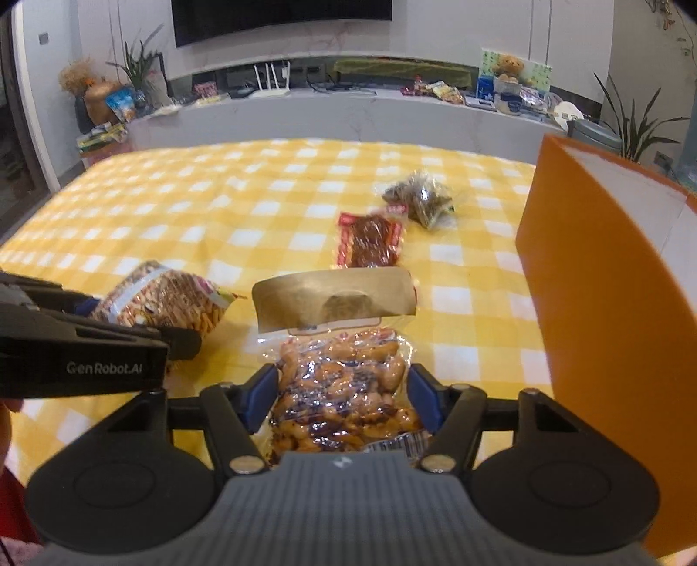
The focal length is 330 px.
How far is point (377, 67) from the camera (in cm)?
139.8
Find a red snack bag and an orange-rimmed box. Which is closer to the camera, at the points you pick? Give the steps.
Red snack bag: at (371, 238), depth ≈ 27.9 cm
Orange-rimmed box: at (606, 242), depth ≈ 13.4 cm
Comparison: 13.4 < 27.9
Answer: orange-rimmed box
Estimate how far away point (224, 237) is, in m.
0.312
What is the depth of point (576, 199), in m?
0.169
